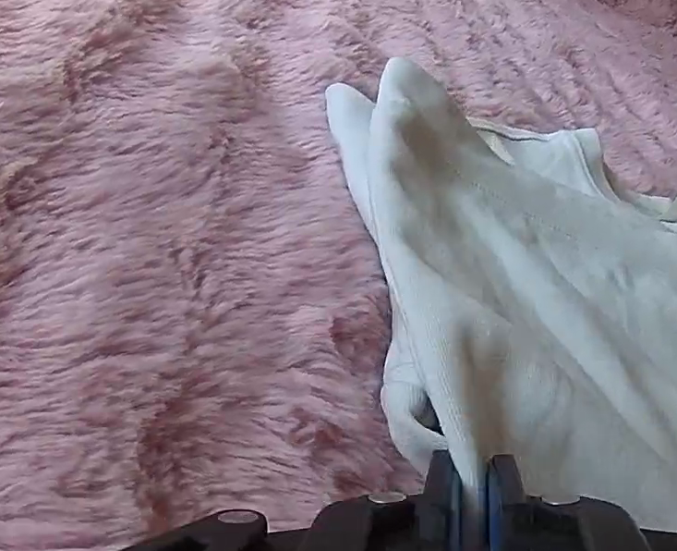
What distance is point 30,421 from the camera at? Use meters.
0.15 m

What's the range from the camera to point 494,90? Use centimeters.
48 cm

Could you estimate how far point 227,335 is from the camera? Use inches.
8 in

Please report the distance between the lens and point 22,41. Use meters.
0.26 m

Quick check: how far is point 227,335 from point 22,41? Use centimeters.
16 cm

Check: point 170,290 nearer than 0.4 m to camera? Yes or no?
Yes

